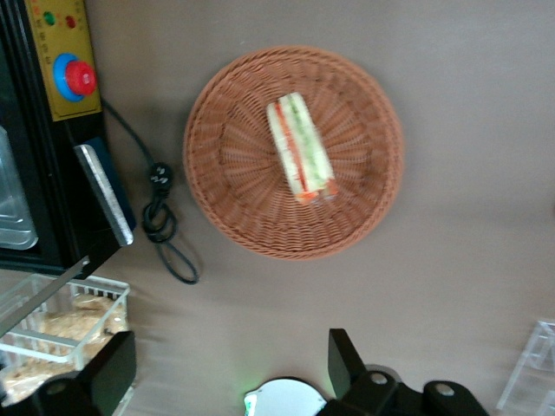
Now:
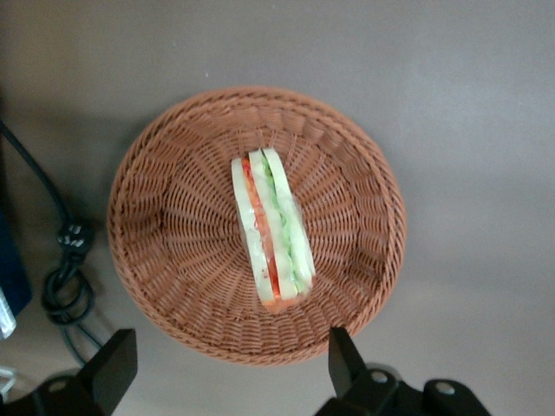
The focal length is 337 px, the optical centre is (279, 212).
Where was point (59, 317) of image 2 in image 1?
[155, 237]
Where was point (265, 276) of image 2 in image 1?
[296, 179]
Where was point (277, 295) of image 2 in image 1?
[306, 192]
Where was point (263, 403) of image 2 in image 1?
[308, 297]
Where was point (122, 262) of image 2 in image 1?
[197, 188]
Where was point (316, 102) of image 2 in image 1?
[324, 51]
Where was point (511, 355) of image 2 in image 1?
[507, 245]
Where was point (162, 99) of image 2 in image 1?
[212, 65]
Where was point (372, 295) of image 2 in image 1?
[380, 198]
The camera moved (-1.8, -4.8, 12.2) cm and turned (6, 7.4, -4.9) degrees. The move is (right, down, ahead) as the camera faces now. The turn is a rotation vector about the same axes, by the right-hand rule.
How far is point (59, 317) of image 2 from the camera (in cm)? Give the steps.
In image 1: (155, 237)
Lens distortion: small
With the camera's turn undone = (155, 237) rotated by (-6, -7.4, 4.9) degrees = (97, 262)
Parallax in y = 262 − 317 = -55 px
Pixels from centre = 262 − 212 = 50 px
Depth = (focal length × move down − pixels from centre × move ahead) / parallax = (337 × (-4.8) − 50 × 12.2) / (-55) = (-1617.6 − 610) / (-55) = -2227.6 / (-55) = 40.5 cm
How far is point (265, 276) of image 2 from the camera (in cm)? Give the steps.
In image 1: (296, 179)
Lens distortion: small
With the camera's turn undone = (296, 179) rotated by (-6, -7.4, 4.9) degrees = (254, 214)
Parallax in y = 214 − 276 = -62 px
Pixels from centre = 214 − 212 = 2 px
Depth = (focal length × move down − pixels from centre × move ahead) / parallax = (337 × (-4.8) − 2 × 12.2) / (-62) = (-1617.6 − 24.4) / (-62) = -1642 / (-62) = 26.5 cm
